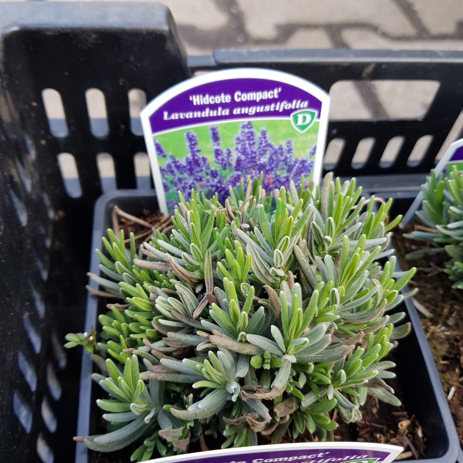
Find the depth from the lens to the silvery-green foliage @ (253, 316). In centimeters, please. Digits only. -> 18.9
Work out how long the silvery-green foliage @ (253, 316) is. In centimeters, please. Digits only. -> 11.0
